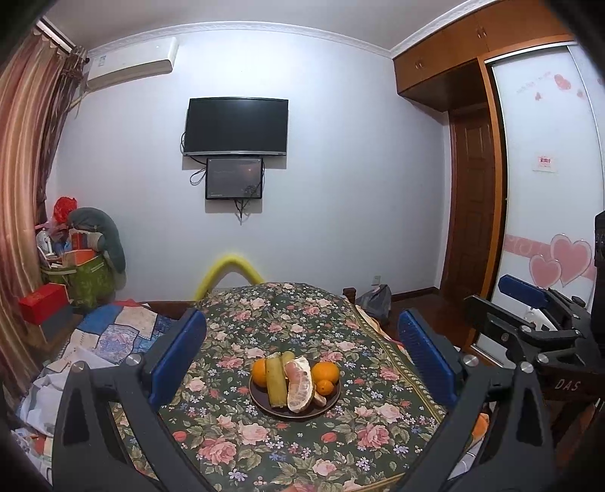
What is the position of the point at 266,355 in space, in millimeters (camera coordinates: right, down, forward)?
(-101, 299, 571)

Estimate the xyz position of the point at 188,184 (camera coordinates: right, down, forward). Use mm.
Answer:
(-820, -423, 1481)

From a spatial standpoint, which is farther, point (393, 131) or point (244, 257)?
point (393, 131)

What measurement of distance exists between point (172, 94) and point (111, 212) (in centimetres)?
101.4

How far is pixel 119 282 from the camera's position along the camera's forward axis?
4.679 feet

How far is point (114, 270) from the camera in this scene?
1358 mm

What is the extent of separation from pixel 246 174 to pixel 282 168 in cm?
28.0

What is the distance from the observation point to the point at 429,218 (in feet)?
6.986

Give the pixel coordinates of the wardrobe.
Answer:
(548, 170)

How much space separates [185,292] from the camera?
63.13 inches

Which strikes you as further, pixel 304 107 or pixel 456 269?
pixel 456 269

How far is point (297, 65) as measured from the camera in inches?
58.92

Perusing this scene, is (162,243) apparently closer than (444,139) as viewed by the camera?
Yes

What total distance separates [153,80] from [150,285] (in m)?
1.651

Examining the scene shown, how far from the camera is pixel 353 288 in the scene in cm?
125.9

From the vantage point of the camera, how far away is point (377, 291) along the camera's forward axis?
1.789 m

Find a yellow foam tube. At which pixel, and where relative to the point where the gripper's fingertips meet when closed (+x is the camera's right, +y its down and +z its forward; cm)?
(231, 260), offset (-52.1, 8.1, 150.3)

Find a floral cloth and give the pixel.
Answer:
[295, 447]

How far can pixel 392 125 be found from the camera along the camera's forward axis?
182.2 centimetres

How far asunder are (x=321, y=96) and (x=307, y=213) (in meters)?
0.978

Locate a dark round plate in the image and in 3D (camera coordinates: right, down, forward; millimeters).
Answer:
(265,406), at (-74, 315, 369)
